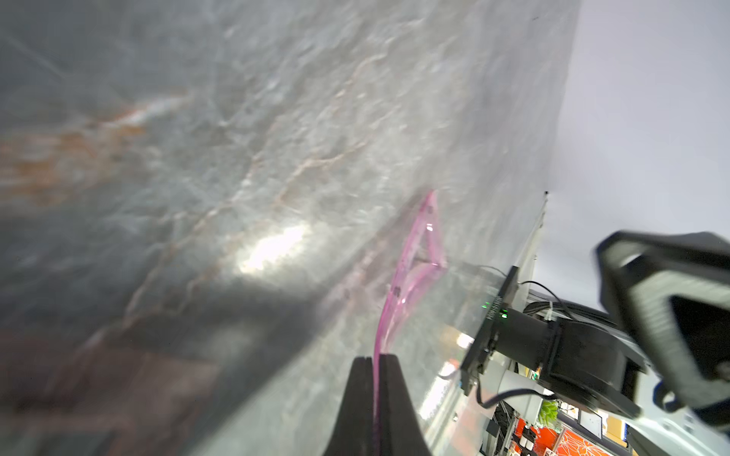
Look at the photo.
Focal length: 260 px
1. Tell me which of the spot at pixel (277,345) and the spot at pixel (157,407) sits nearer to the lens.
The spot at pixel (157,407).
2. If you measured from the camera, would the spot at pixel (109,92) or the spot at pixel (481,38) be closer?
The spot at pixel (109,92).
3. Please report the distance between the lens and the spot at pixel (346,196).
About 0.097 m.
